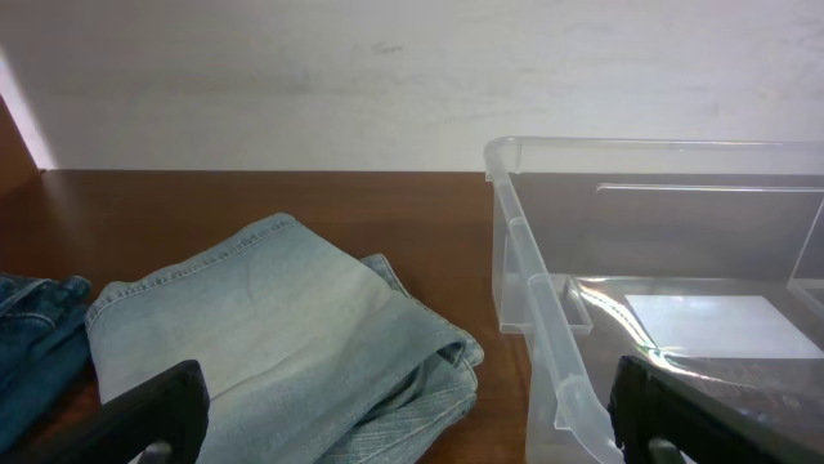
The lateral move that lines the hand up with the dark blue garment near (x=44, y=343) is 24.9 cm to the left.
The planar move that aligns the end effector with the light-blue denim garment near (x=341, y=382) is 4.2 cm to the left and 11.5 cm down.
The light-blue denim garment near (x=341, y=382) lies ahead of the gripper tips, along the gripper axis, by 11.1 cm.
